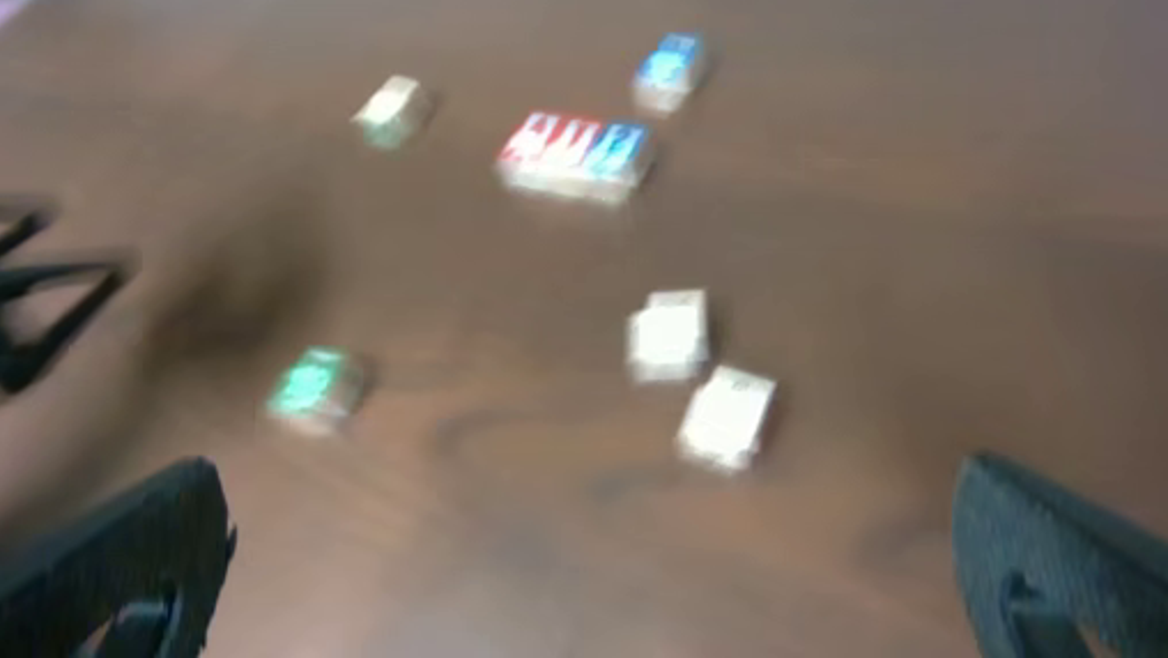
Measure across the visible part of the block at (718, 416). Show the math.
True size: about 3.6 cm
Endpoints: (687, 406), (759, 430)
Size in pixels = sqrt((759 - 687)^2 + (430 - 406)^2) = 76 px
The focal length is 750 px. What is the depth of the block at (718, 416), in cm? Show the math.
Depth = focal length * true size / size in pixels = 750 * 3.6 / 76 = 35.5 cm
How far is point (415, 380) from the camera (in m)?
0.458
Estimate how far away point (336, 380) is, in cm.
44.0
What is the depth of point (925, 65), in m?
0.520
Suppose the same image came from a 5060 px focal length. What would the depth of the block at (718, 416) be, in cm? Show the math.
Depth = focal length * true size / size in pixels = 5060 * 3.6 / 76 = 239.7 cm
